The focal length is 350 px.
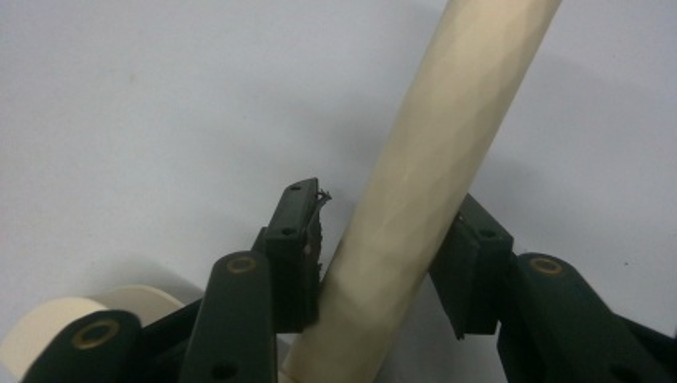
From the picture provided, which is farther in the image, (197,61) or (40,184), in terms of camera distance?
(197,61)

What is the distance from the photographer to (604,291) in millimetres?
117

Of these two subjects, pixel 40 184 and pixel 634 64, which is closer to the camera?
pixel 40 184

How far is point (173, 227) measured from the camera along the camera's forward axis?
12.7 centimetres

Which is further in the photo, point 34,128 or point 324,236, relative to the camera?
point 34,128

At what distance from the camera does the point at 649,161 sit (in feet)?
0.45

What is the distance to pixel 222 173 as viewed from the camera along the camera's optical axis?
13.5cm

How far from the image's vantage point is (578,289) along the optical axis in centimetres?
6.3

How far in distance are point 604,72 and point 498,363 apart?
0.13 m

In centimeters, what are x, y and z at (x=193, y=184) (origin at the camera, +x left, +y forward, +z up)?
(5.6, 13.4, 0.3)

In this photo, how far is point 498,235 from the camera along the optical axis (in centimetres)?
7.4

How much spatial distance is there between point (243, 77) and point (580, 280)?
0.14 metres

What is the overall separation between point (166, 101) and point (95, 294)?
8.1cm

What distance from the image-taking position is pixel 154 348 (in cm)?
6.1

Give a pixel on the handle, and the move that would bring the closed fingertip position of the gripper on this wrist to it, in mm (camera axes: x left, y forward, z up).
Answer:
(431, 192), offset (-11, -40, 6)

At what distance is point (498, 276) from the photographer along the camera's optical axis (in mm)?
74

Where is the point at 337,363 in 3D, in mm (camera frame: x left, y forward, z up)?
(0, 79, -39)
